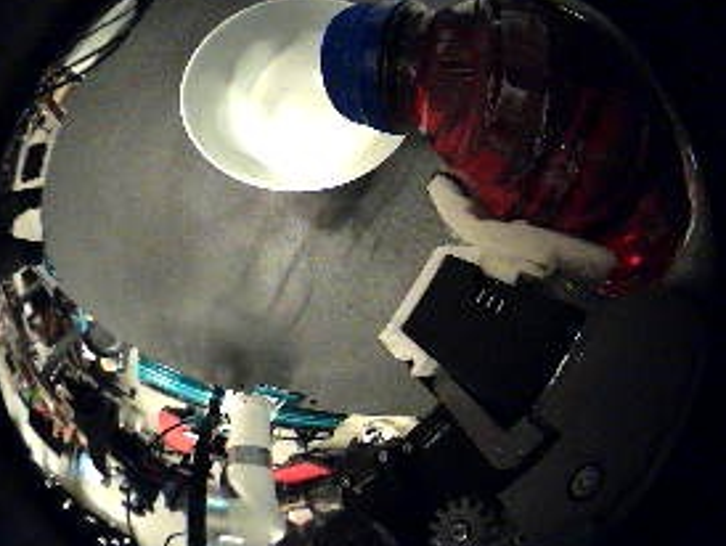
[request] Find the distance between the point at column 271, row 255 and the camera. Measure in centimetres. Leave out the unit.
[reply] 20.5
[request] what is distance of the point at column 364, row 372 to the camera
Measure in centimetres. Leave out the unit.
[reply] 30.0
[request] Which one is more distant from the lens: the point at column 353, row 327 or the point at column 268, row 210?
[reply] point at column 353, row 327
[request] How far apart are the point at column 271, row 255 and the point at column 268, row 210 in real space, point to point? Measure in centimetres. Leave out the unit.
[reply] 4.8
